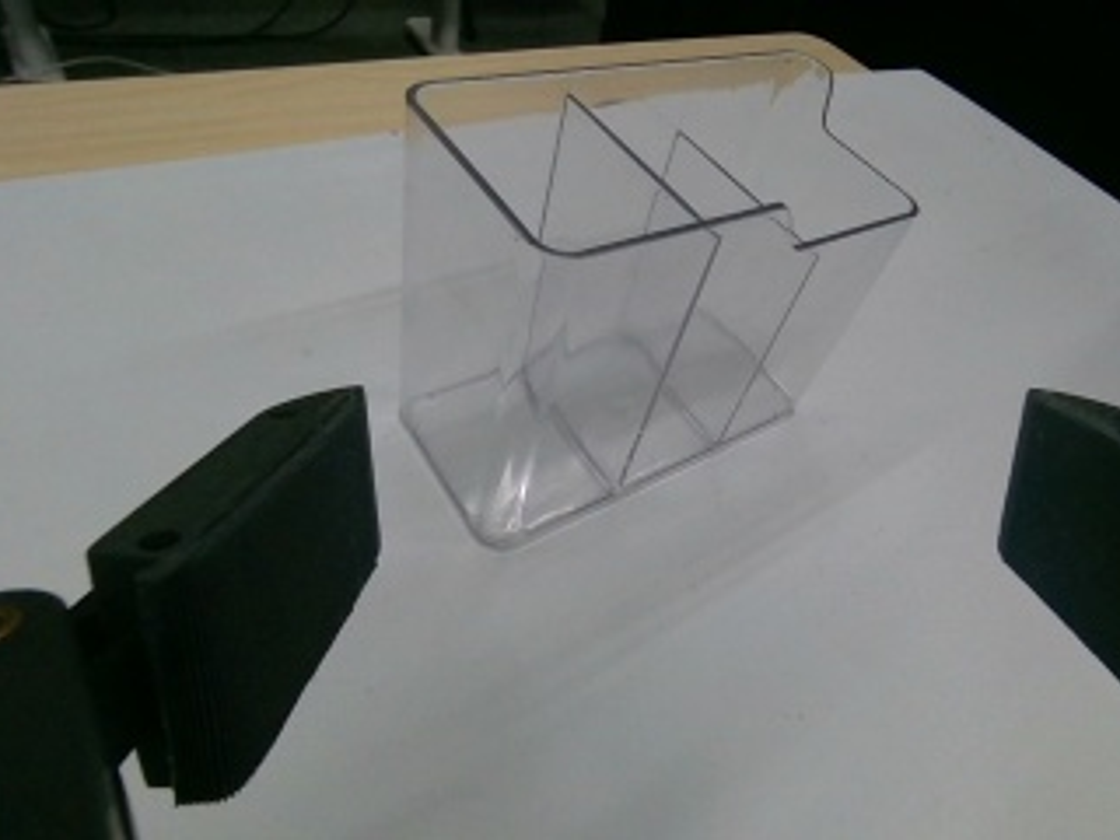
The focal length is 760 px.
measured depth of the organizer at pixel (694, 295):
16.9 centimetres
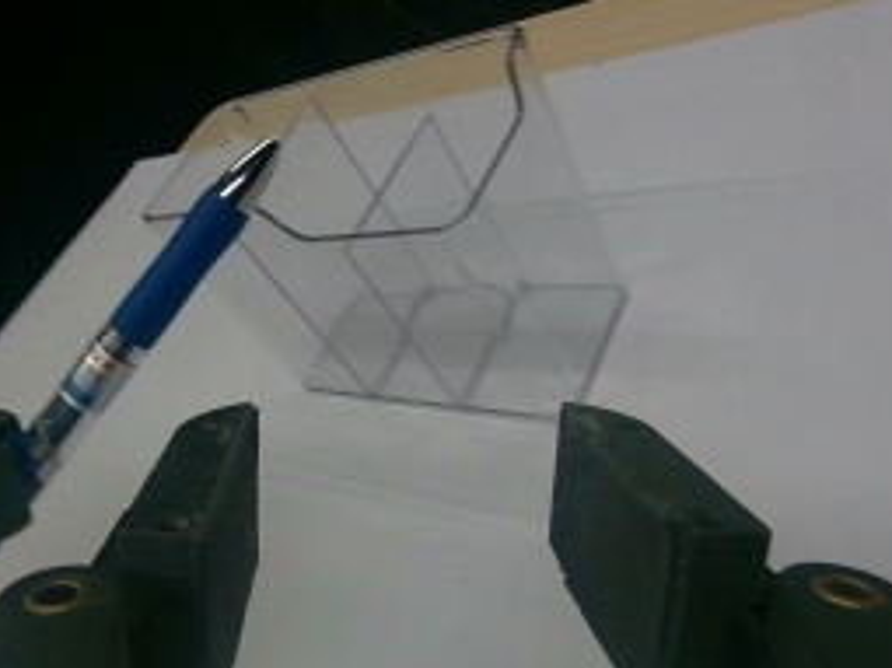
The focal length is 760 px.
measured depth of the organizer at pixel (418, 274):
21.1 centimetres
